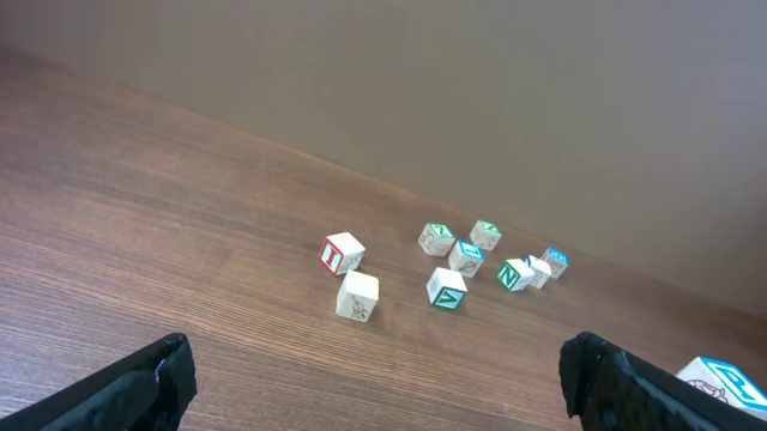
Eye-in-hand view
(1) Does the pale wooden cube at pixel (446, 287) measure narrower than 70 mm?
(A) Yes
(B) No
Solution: A
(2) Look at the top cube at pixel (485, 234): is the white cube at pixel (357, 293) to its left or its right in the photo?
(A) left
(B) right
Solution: A
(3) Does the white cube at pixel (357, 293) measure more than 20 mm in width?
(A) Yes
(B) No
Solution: A
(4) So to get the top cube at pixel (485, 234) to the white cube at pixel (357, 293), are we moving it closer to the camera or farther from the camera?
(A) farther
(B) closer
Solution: B
